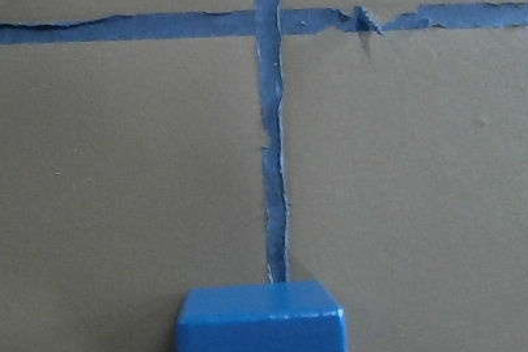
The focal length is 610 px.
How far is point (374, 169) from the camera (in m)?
0.23
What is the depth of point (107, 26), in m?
0.23
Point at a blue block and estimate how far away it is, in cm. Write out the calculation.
Position in the image: (268, 318)
Endpoints: (177, 332), (343, 312)
Size in pixels = √((343 − 177)² + (332 − 312)²) = 167 px
Actual size ≈ 4.9 cm
Depth = focal length × actual size / size in pixels = 610 × 4.9 / 167 = 17.9 cm
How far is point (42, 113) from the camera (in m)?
0.23
